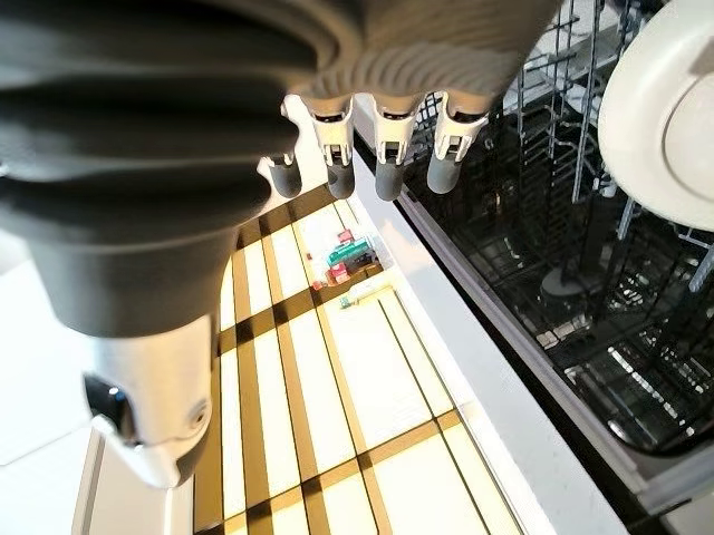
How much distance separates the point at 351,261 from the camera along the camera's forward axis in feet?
3.463

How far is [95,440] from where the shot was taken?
0.685m

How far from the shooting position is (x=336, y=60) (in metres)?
0.067

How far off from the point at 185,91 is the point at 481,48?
0.062 meters

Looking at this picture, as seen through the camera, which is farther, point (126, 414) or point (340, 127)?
point (340, 127)

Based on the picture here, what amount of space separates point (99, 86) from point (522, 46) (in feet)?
0.263

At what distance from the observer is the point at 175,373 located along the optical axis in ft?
0.235

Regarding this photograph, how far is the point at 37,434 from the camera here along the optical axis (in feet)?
2.356

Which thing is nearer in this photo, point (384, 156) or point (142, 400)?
point (142, 400)

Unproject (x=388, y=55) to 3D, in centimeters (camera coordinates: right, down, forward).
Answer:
(1.0, -4.8, 7.3)

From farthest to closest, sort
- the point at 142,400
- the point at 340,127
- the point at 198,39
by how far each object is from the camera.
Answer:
the point at 340,127 > the point at 142,400 > the point at 198,39

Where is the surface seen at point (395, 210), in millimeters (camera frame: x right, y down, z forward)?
(59, -82, 383)

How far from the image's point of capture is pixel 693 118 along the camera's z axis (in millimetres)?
164

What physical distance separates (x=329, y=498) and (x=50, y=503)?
53.2 cm

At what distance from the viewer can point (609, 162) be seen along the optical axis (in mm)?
209

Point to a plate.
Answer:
[664, 123]

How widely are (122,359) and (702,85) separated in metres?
0.243

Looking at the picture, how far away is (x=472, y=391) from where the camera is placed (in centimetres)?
21.6
